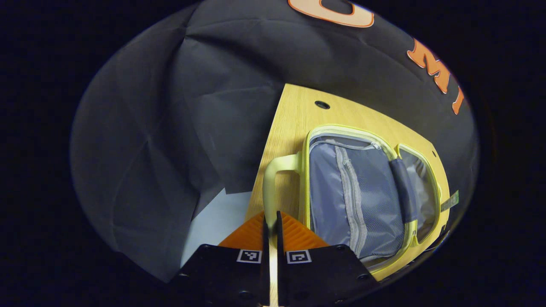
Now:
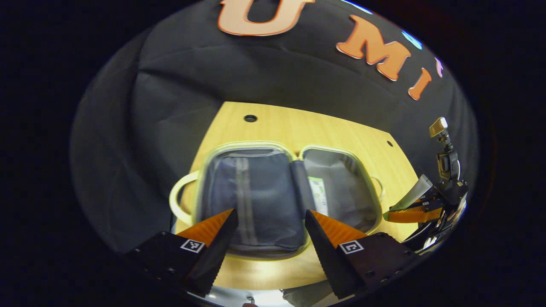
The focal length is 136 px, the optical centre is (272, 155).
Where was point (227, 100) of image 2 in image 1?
[289, 82]
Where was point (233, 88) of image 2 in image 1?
[302, 69]
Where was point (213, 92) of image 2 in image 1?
[276, 71]
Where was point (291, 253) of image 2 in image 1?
[389, 262]
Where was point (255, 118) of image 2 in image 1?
[327, 106]
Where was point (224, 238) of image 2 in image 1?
on the gripper
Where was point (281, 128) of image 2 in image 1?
[356, 121]
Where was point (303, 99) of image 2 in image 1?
[371, 94]
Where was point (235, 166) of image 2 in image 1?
[335, 156]
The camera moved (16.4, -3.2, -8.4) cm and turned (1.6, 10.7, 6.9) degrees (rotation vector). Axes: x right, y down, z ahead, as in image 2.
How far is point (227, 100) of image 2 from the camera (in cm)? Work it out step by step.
In image 1: (289, 82)
Lens distortion: too large to triangulate
Estimated depth ≈ 58.3 cm
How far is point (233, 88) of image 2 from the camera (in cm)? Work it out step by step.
In image 1: (302, 69)
Lens distortion: too large to triangulate
Estimated depth ≈ 51.6 cm
